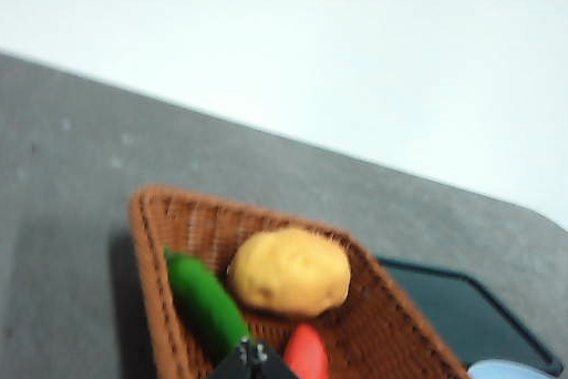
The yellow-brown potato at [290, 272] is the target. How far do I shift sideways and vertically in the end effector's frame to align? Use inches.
Right: 1 in; down: 2 in

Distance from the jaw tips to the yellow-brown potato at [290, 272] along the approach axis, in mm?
189 mm

